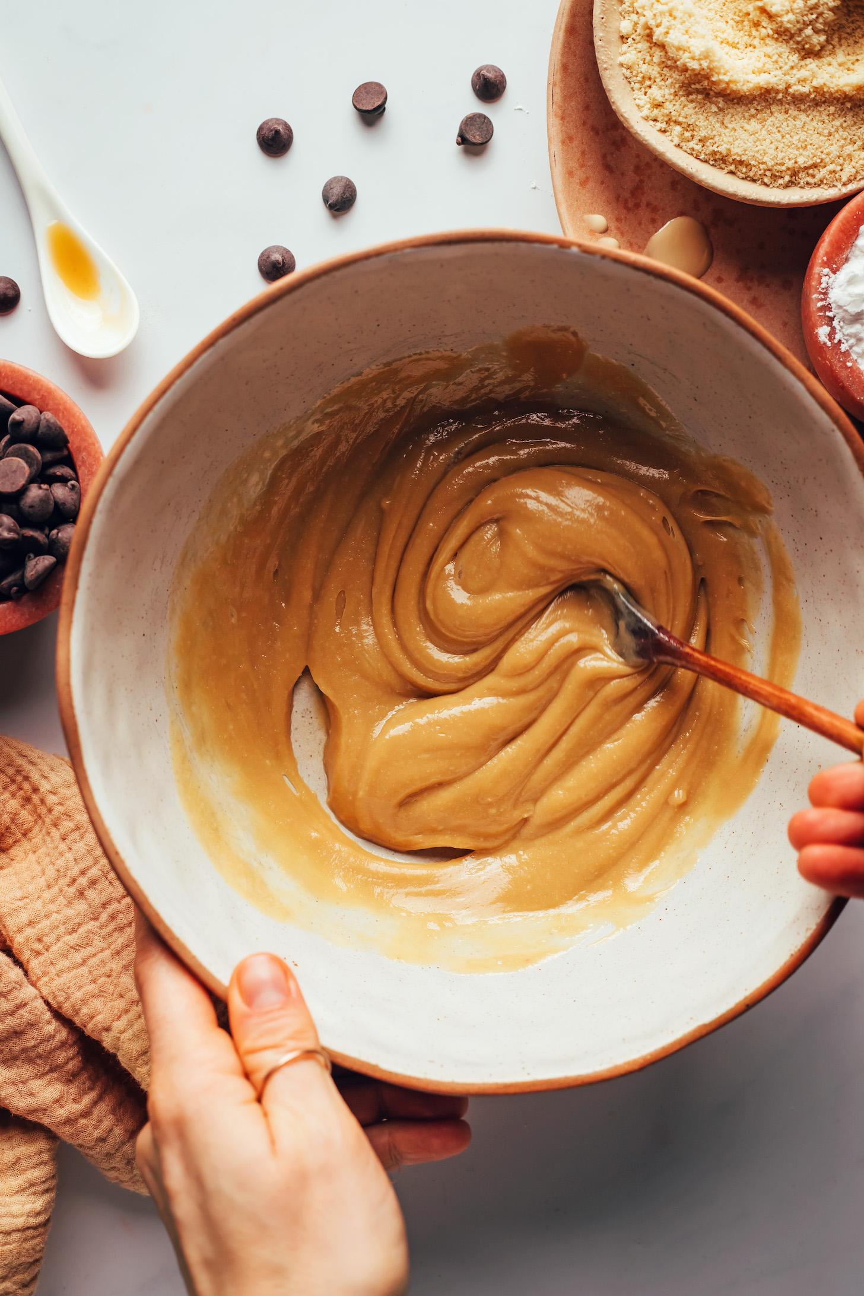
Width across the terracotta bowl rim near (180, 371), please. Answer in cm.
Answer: Roughly 23.0 cm
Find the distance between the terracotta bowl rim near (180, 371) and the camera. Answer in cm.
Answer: Roughly 35.9 cm
